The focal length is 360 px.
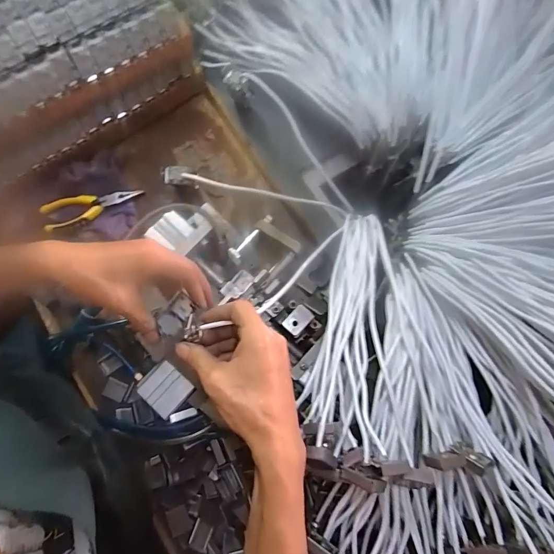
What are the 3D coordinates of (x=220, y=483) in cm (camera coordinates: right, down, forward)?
(-7.3, 26.2, 44.0)

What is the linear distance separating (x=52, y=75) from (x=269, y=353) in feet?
1.390

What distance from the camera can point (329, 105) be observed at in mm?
561

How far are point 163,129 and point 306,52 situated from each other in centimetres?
24.5

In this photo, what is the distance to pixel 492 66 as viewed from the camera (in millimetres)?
518

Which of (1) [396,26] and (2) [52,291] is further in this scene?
(1) [396,26]

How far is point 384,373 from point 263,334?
162 mm

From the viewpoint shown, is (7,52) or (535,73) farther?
(535,73)

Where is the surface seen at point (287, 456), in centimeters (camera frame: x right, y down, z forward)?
(0.7, 13.9, 27.2)

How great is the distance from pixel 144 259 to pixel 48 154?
11.72 inches

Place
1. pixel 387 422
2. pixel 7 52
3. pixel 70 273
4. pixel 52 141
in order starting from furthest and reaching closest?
pixel 52 141
pixel 7 52
pixel 387 422
pixel 70 273

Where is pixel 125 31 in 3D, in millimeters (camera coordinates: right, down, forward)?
(-186, -298, 440)

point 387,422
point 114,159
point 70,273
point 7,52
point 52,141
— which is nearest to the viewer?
point 70,273

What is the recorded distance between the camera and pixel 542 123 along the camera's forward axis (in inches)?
19.47

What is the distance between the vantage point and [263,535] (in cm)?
26.1

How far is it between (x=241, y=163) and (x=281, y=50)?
176 millimetres

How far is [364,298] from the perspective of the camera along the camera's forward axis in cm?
42.1

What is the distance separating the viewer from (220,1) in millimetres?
572

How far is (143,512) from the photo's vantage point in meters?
0.404

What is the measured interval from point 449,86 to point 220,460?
58.1 cm

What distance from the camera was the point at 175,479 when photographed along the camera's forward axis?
1.468 feet

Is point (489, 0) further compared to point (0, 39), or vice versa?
point (489, 0)

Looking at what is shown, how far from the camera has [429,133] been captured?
1.758ft
